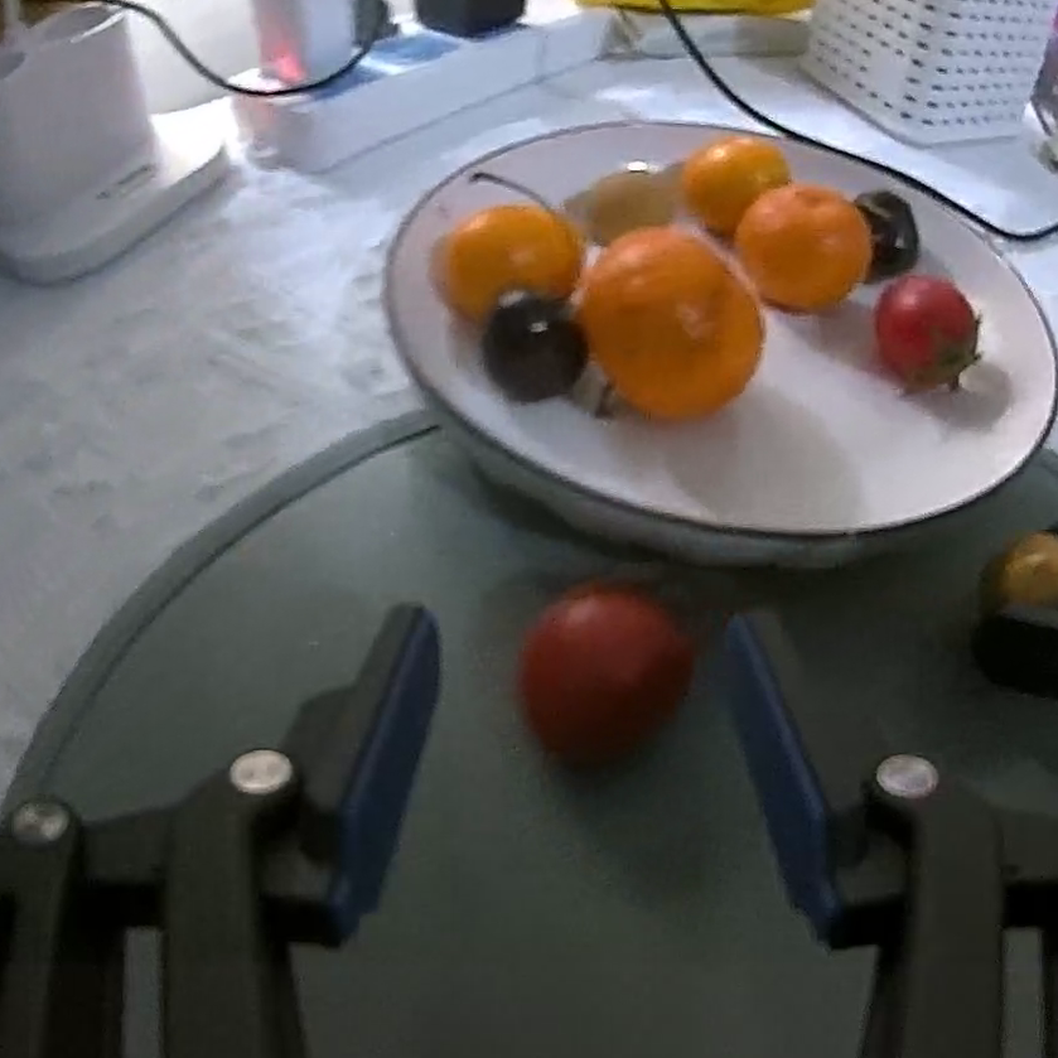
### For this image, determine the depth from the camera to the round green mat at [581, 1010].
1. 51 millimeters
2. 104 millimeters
2. 104 millimeters

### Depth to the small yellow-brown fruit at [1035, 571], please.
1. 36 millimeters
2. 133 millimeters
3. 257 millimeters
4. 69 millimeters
2. 133 millimeters

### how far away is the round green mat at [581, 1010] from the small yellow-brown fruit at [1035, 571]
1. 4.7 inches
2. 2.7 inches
1. 4.7 inches

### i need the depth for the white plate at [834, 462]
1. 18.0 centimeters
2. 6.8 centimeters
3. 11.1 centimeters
1. 18.0 centimeters

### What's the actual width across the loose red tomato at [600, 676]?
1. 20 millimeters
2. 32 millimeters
2. 32 millimeters

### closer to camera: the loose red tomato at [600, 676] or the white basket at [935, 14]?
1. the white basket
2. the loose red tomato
2. the loose red tomato

